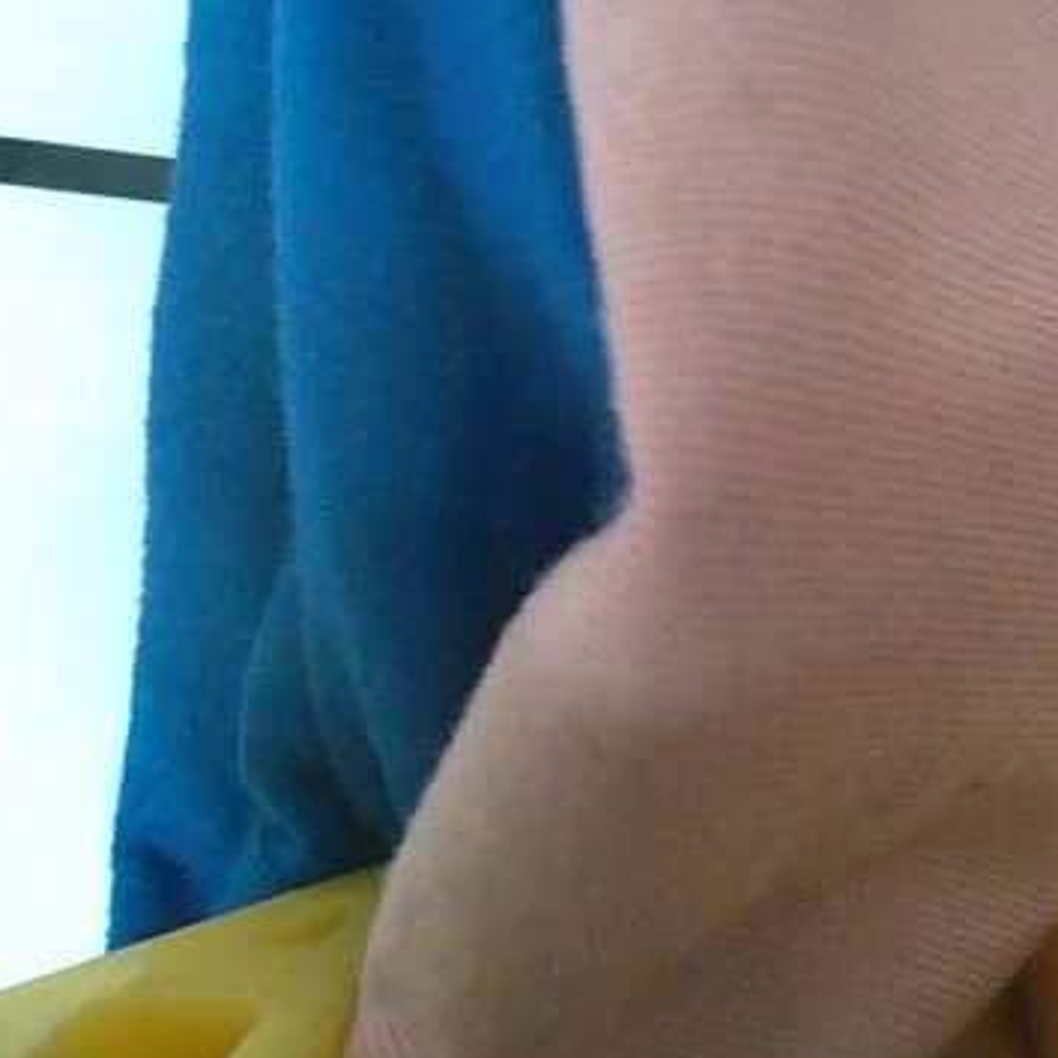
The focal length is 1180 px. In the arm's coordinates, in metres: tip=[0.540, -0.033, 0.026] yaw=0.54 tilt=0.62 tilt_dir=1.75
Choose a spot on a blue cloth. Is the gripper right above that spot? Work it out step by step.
Blue cloth: pixel (348, 354)
Going straight down, the gripper lands at: (727, 920)
Error right in the picture ~ -0.028 m
Error up in the picture ~ 0.040 m
Picture right, in the arm's axes = (cos(yaw), sin(yaw)) = (cos(0.54), sin(0.54)) = (0.858, 0.514)
Picture up, in the arm's axes = (-sin(yaw), cos(yaw)) = (-0.514, 0.858)
Move = error right * picture right + error up * picture up = -0.028 * (0.858, 0.514) + 0.040 * (-0.514, 0.858) = (-0.045, 0.020) m
New position = tip + move = (0.540, -0.033) + (-0.045, 0.020) = (0.495, -0.013) m
Length of the move = sqrt((-0.045)**2 + 0.020**2) = 0.049 m
Lined up (within 0.02 m)? 0.049 >= 0.02, so no
